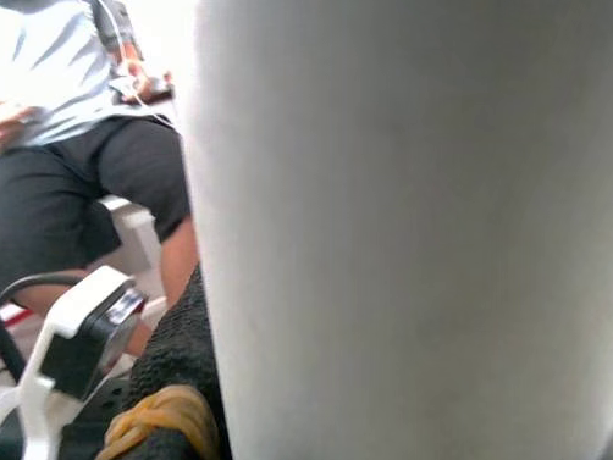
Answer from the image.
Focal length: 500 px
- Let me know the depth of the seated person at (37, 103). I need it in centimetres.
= 103.5
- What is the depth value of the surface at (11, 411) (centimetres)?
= 23.3
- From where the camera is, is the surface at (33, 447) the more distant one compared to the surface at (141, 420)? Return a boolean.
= True
